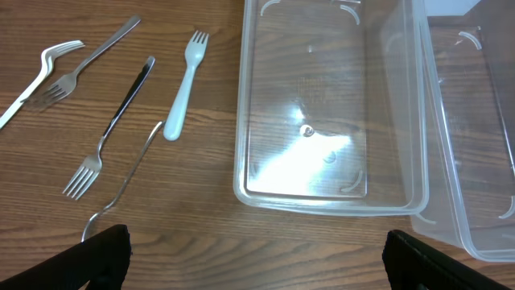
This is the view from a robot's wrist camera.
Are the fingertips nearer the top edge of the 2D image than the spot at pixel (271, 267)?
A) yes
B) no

A)

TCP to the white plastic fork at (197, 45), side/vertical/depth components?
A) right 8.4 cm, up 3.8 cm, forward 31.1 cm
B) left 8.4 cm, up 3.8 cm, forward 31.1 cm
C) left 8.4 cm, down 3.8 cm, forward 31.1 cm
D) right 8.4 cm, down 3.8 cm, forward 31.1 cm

B)

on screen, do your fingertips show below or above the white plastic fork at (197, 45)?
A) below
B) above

A)

